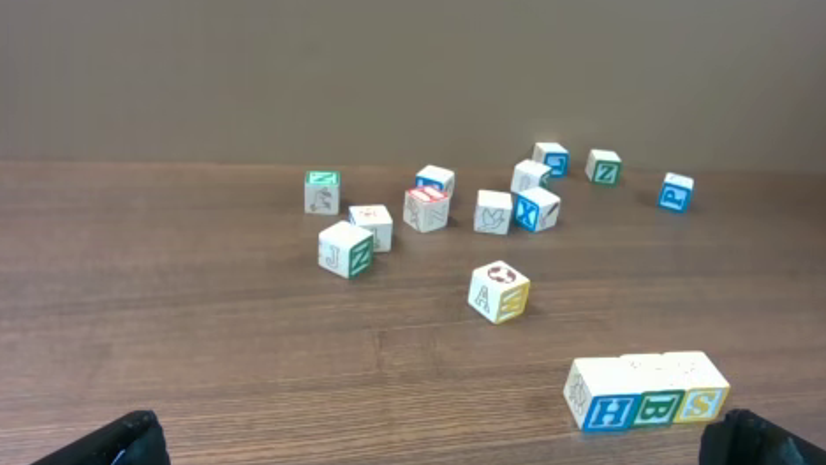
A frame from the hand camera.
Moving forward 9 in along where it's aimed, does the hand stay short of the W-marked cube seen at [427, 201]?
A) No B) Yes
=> B
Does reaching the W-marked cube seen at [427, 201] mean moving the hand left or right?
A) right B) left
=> B
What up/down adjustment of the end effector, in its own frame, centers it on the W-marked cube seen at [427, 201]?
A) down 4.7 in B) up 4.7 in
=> A
